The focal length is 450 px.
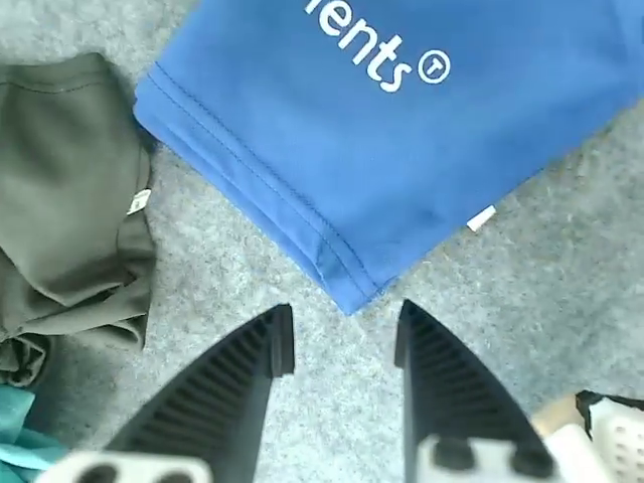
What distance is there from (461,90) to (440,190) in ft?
0.137

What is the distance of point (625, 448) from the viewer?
8.69 inches

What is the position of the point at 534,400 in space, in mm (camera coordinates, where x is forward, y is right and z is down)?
(235, 110, 81)

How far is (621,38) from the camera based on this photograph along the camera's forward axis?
176 mm

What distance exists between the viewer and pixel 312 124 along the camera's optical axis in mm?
195

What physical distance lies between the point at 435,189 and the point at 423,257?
3.7 cm

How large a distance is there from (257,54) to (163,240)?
0.102m

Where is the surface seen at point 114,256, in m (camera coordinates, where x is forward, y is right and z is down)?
(0.216, -0.098, 0.006)

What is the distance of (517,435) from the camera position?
0.082 meters

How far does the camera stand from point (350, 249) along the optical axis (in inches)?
8.11

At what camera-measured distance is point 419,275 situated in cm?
22.2

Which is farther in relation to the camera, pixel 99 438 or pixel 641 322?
pixel 99 438

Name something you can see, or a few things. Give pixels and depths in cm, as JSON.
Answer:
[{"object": "crumpled olive shirt", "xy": [70, 192], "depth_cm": 18.3}]

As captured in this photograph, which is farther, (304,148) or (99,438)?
(99,438)

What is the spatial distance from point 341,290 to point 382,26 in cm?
11.3

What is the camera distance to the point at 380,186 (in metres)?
0.198

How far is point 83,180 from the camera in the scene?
0.185m

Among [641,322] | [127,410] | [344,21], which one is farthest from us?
[127,410]
